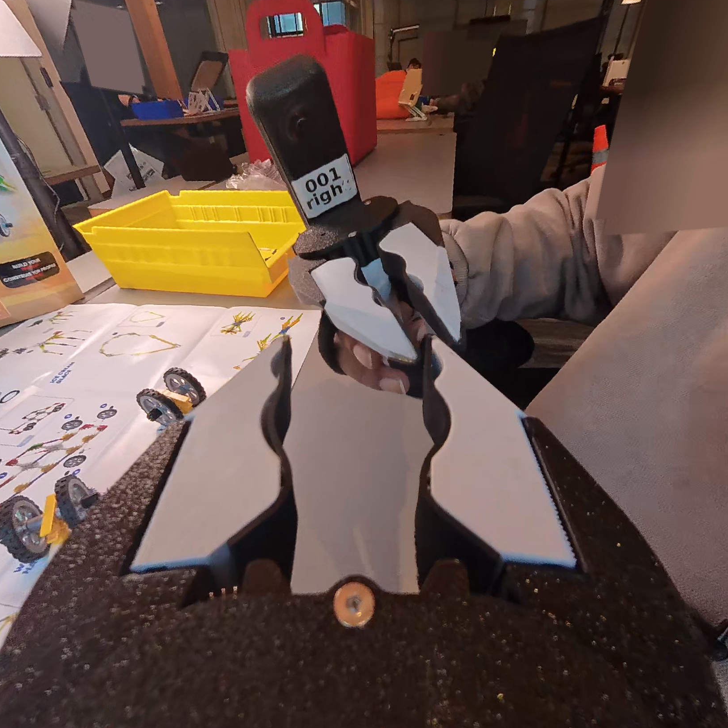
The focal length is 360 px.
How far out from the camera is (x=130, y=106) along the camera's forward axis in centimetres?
295.2

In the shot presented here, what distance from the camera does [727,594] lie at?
14.1 cm

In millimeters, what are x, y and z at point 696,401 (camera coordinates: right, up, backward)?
(166, -19, -178)

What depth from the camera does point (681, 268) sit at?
21.4 centimetres

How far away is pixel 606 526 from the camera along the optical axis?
0.217ft

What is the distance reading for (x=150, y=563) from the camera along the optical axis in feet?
0.196

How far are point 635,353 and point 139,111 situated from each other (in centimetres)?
385.6

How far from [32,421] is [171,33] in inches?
213.32

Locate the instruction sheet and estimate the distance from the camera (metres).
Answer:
(77, 366), 0.423 metres

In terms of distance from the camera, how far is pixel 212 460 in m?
0.080

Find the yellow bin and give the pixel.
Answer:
(197, 246)

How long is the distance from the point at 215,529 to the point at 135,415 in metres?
0.352

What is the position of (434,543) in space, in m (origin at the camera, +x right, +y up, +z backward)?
(0.015, -0.038, -0.074)

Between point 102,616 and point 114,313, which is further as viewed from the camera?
point 114,313

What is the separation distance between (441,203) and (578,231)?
391mm

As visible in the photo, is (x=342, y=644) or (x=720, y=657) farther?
(x=720, y=657)

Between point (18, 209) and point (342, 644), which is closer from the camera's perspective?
point (342, 644)

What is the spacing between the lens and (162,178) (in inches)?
127.03

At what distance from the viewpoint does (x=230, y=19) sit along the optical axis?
4.680 meters
